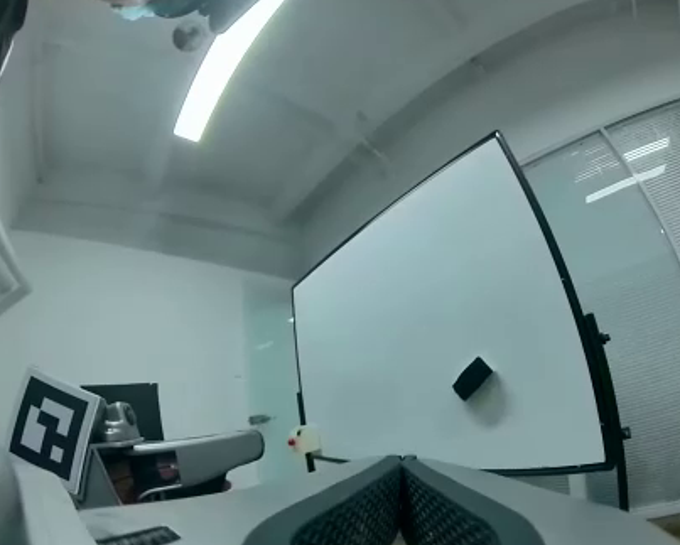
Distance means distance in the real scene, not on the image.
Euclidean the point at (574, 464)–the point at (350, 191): 112.8 inches
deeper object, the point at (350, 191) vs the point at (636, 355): the point at (350, 191)
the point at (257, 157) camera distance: 100.8 inches
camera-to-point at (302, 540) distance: 1.8 inches
